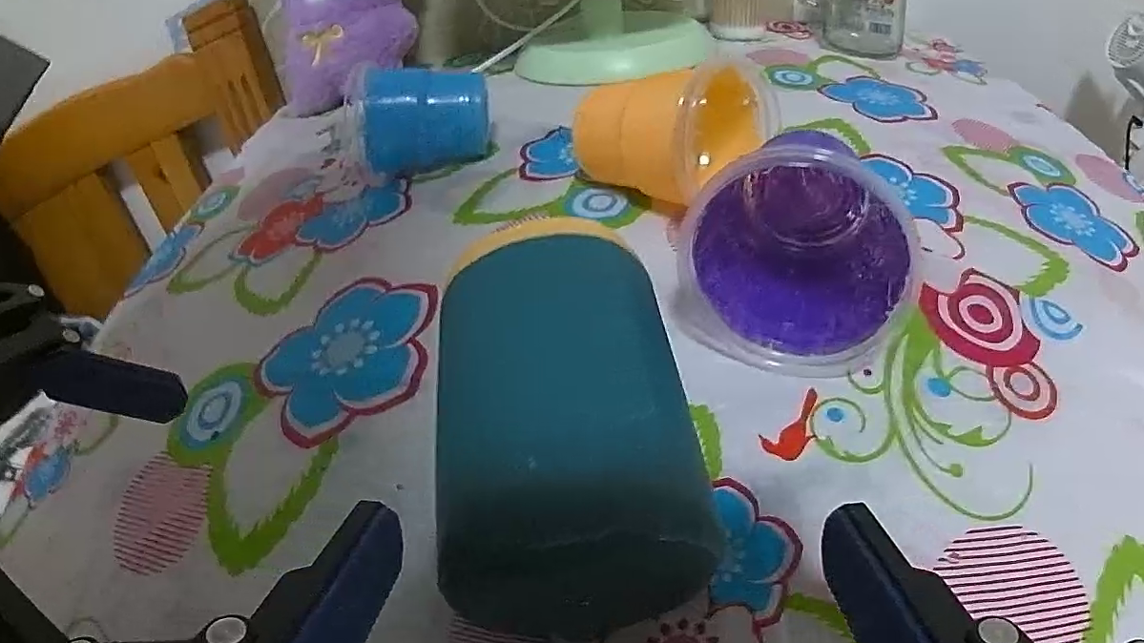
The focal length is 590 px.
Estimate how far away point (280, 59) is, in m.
0.516
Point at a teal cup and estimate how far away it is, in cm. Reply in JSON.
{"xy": [564, 433], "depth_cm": 11.8}
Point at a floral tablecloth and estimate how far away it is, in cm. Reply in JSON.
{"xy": [1093, 424], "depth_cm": 15.9}
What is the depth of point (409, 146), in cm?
31.6
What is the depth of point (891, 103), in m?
0.357
